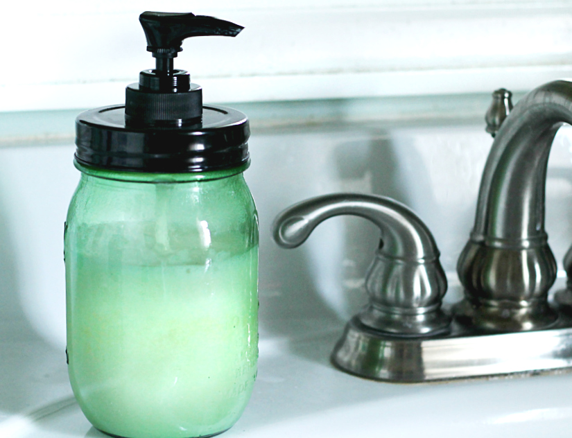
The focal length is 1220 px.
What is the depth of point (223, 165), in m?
0.499
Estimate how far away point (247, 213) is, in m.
0.533
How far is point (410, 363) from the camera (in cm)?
59.6
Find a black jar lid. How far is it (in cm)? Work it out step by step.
Location: (166, 111)
Edges: (125, 170), (227, 21)
Span in the image = sqrt((227 - 125)^2 + (170 - 21)^2) = 181 px
True span ≈ 7.3 cm
Distance = focal length * true span / span in the image = 1220 * 7.3 / 181 = 49.2 cm
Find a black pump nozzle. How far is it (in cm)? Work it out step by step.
Location: (164, 80)
Edges: (148, 125), (191, 13)
Span in the image = sqrt((191 - 148)^2 + (125 - 13)^2) = 120 px
True span ≈ 4.9 cm
Distance = focal length * true span / span in the image = 1220 * 4.9 / 120 = 49.8 cm
